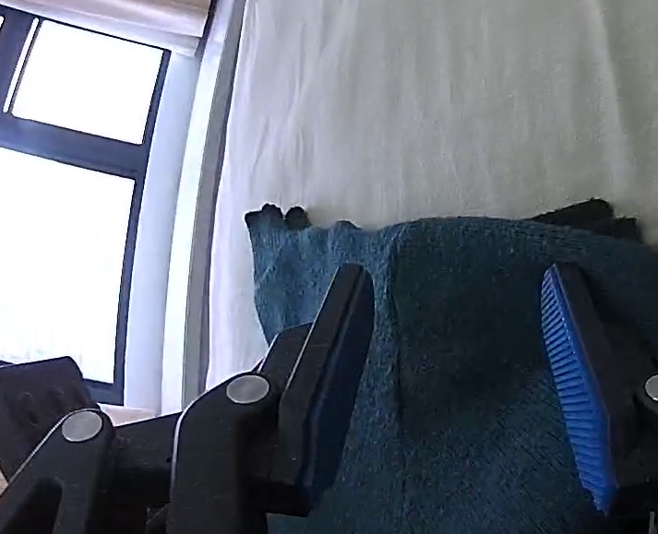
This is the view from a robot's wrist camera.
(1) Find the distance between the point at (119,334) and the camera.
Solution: 2.427 m
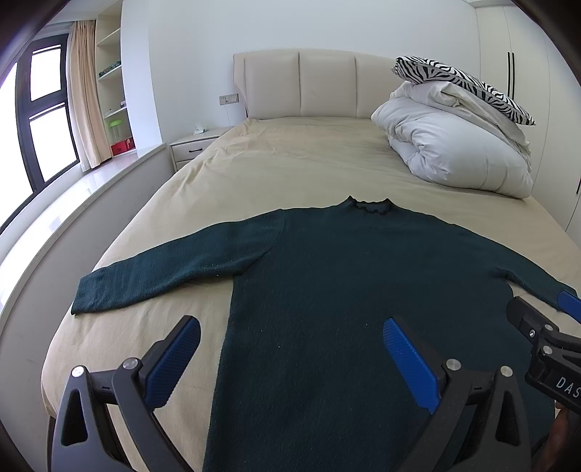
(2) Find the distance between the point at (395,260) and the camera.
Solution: 0.312 m
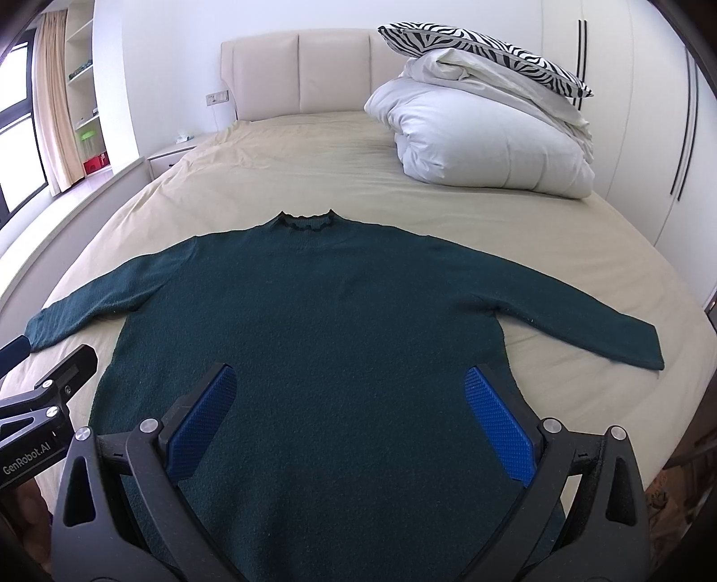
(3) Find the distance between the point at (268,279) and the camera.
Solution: 0.394 m
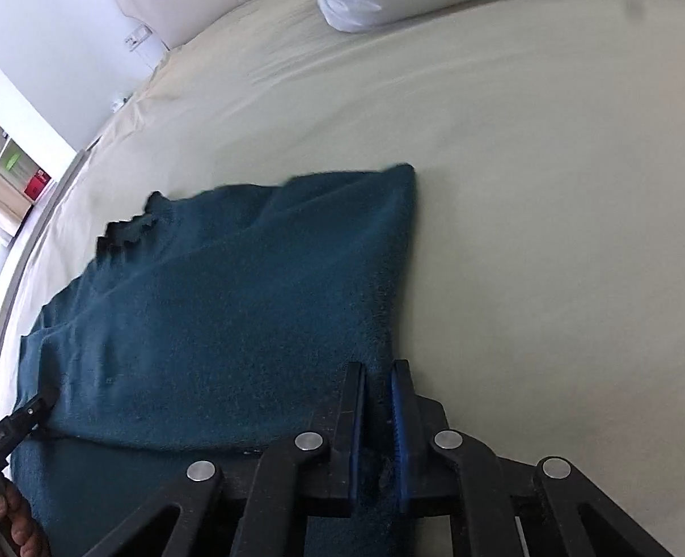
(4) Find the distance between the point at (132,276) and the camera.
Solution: 0.273 m
